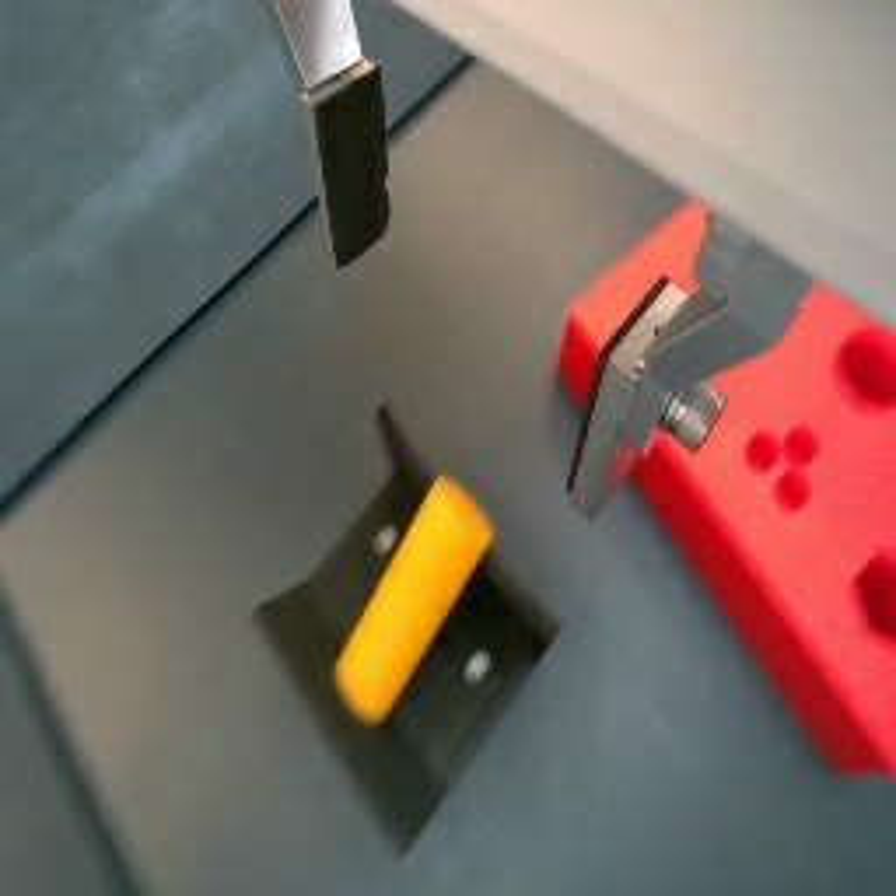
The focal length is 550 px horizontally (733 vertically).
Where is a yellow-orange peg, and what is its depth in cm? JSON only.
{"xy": [449, 533], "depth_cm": 25.1}
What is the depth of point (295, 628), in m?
0.30
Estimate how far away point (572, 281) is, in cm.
38.0
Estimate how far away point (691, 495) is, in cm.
28.9
